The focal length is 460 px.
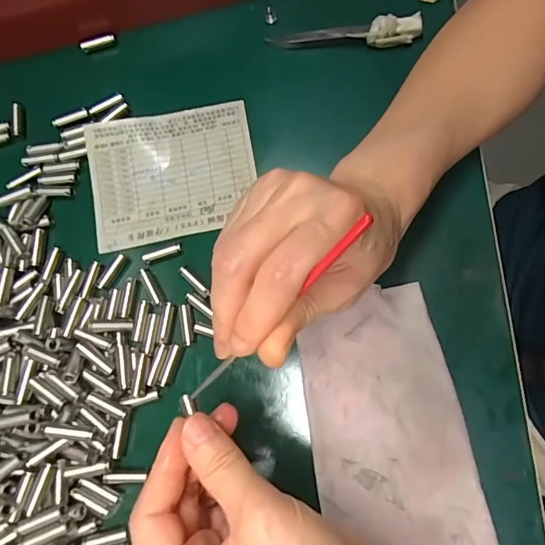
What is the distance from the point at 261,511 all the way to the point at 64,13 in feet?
1.08

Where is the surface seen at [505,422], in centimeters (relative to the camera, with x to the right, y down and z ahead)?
(13.2, 8.4, 25.5)

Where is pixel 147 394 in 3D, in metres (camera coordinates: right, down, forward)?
(-0.070, 0.069, 0.282)

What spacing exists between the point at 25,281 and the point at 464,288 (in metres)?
0.27

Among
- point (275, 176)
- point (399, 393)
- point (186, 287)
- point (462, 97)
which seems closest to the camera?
point (275, 176)

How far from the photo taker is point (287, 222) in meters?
0.18

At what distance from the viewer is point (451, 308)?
27.1cm

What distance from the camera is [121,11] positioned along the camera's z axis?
331 millimetres

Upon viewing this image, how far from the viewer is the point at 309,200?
178 mm

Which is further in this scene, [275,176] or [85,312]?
[85,312]

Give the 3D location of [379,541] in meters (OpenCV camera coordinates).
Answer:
(0.059, 0.143, 0.252)

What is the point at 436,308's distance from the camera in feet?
0.89

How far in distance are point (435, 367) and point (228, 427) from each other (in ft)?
0.40

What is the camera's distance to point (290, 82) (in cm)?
36.0

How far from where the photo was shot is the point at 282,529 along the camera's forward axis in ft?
0.60

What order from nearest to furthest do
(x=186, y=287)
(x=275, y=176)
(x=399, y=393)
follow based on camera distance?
(x=275, y=176) → (x=399, y=393) → (x=186, y=287)

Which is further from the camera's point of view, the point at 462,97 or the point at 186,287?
the point at 186,287

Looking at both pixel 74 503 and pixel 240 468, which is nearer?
pixel 240 468

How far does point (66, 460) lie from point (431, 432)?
20.4 centimetres

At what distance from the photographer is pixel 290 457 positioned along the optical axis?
314 millimetres

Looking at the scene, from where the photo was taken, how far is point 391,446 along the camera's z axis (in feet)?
0.85

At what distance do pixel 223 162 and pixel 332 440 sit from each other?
186 mm

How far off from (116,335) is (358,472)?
16.1 cm
